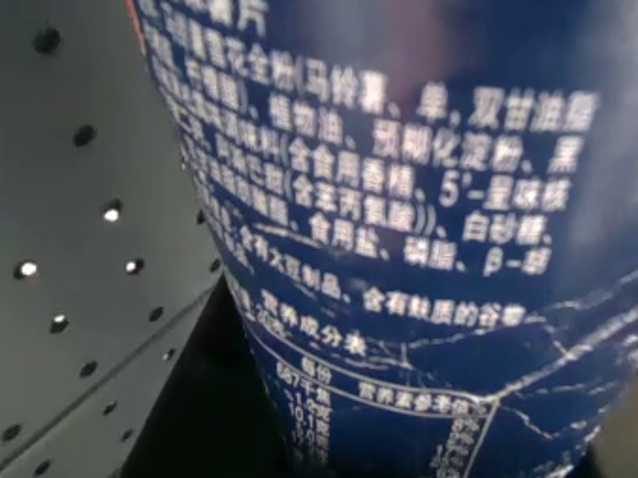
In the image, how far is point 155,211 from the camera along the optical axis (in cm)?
16.8

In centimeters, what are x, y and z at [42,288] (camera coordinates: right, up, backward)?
(-6.6, -1.2, -15.1)

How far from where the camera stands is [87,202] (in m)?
0.15

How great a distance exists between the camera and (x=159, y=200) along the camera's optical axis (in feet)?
0.55

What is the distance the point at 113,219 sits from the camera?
6.19 inches

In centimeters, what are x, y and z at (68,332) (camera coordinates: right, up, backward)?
(-6.6, -2.5, -16.7)

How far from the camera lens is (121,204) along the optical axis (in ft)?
0.52

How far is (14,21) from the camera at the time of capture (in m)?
0.11

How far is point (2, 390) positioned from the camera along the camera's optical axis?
16.0 centimetres

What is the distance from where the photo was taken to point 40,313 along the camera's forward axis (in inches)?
6.10

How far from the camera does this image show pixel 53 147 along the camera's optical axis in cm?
13.2

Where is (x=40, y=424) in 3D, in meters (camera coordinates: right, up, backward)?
(-0.078, -0.052, -0.179)
